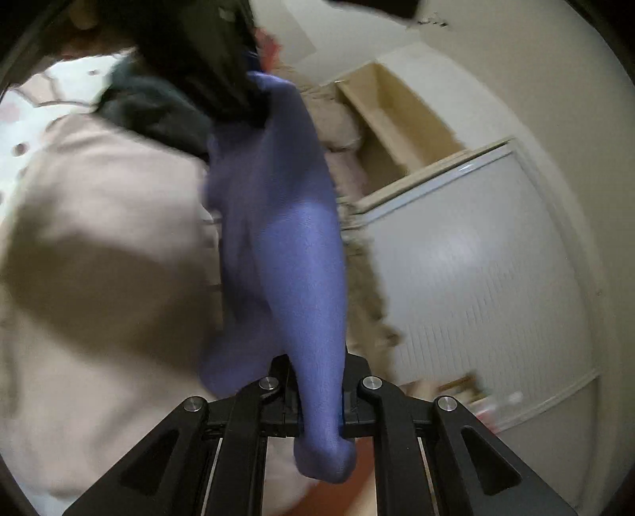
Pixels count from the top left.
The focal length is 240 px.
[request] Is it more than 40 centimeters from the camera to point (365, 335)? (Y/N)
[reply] Y
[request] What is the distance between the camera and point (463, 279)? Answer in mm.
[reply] 750 millimeters
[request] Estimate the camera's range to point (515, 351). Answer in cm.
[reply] 61.4 centimeters
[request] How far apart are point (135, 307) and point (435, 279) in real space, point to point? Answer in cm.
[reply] 85.0 centimeters
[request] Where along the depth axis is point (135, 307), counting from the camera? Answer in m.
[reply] 0.174 meters
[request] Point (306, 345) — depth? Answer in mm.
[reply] 85 millimeters
